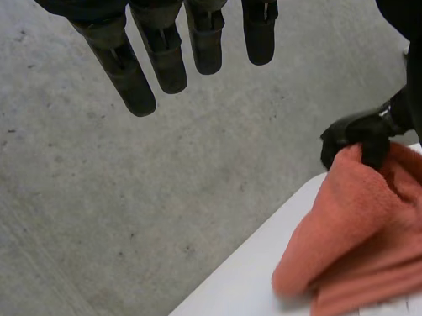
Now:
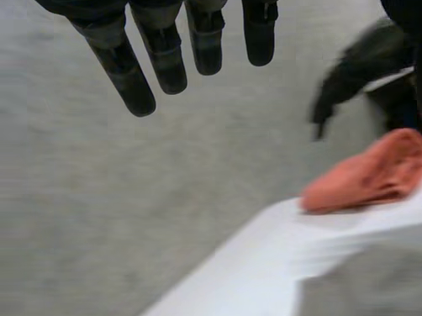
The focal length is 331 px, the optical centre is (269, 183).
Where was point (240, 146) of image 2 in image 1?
[280, 120]
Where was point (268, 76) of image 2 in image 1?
[306, 46]
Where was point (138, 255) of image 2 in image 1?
[192, 229]
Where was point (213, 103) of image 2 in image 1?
[253, 78]
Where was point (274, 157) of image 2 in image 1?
[314, 129]
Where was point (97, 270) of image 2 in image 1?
[158, 243]
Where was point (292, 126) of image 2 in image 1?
[330, 96]
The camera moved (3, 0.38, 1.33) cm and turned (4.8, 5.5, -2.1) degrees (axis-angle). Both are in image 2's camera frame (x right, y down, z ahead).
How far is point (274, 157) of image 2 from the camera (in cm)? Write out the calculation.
In image 1: (314, 129)
Lens distortion: small
Corrected for the turn = (314, 129) rotated by (-4.8, -5.5, 2.1) degrees = (283, 159)
Parallax in x = 283 - 274 = 9 px, too small to triangulate
Estimated depth ≈ 107.3 cm
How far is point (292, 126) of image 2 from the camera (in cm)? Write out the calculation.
In image 1: (330, 96)
Lens distortion: small
Corrected for the turn = (330, 96) rotated by (-4.8, -5.5, 2.1) degrees = (299, 128)
Parallax in x = 299 - 292 = 7 px, too small to triangulate
Estimated depth ≈ 118.4 cm
